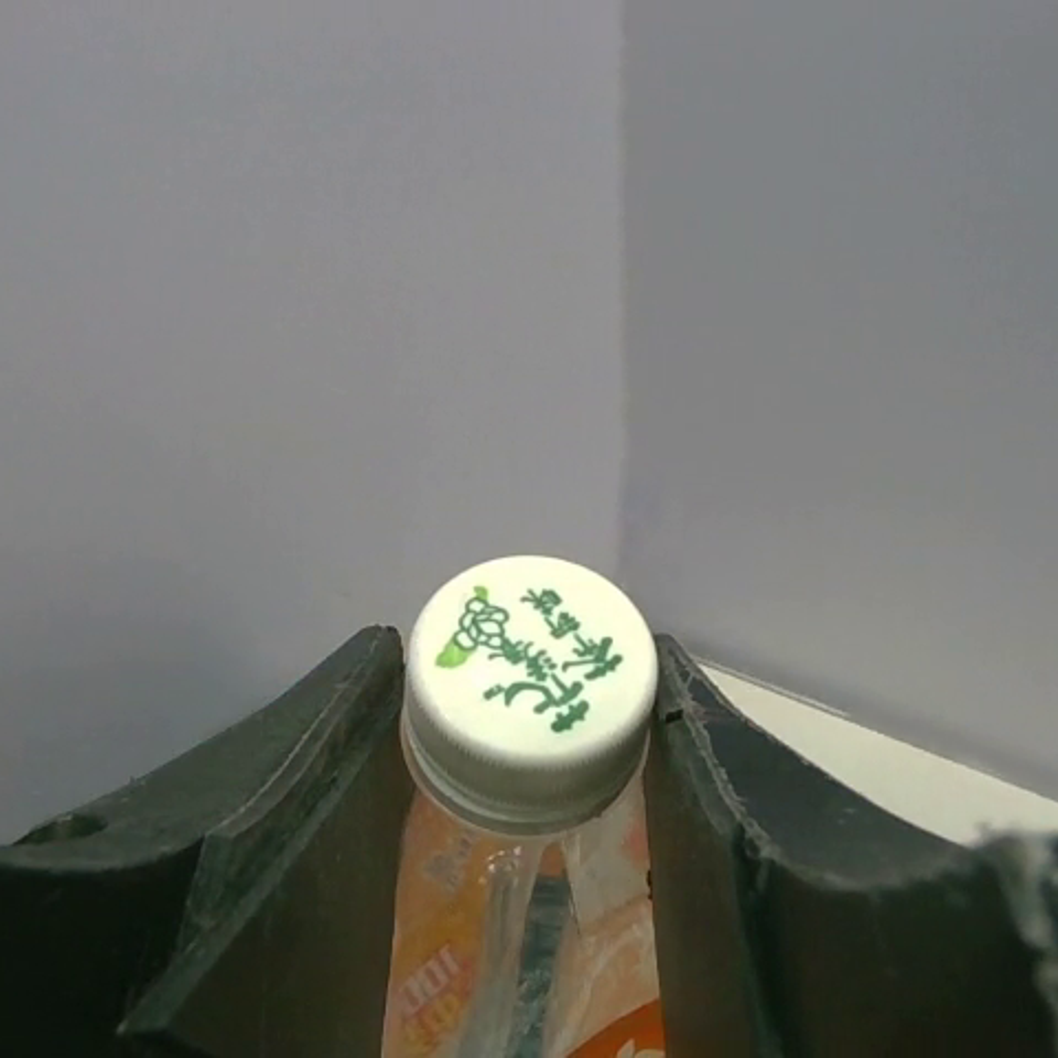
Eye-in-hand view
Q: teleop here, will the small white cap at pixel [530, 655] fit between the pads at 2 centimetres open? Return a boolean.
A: false
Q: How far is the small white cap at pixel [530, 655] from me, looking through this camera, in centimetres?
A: 12.1
